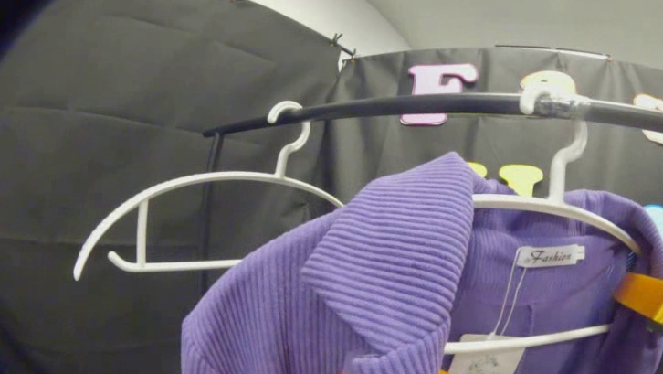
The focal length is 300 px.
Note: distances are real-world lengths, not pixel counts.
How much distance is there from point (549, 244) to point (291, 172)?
1018 mm

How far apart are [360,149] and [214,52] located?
0.710 m

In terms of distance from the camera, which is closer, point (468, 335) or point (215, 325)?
point (215, 325)

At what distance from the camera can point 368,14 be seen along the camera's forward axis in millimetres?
1986

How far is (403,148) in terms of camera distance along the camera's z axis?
1.020 meters

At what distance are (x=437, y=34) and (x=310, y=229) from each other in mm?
3063

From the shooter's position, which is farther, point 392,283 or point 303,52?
point 303,52

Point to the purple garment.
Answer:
(380, 288)

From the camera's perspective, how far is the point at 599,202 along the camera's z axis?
5.51 inches

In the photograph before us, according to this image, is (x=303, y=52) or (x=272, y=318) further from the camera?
(x=303, y=52)

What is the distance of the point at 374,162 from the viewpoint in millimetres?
1053

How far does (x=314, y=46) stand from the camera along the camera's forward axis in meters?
1.249

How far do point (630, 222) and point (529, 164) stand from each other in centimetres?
74.6

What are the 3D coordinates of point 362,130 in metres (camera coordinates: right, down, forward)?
(0.114, -0.254, 1.124)

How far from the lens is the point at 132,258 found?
2.313 ft

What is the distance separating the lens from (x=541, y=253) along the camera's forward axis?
0.465ft

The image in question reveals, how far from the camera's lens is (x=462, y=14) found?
1961 millimetres

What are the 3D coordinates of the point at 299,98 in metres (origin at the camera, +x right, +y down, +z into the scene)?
(-0.143, -0.425, 1.182)
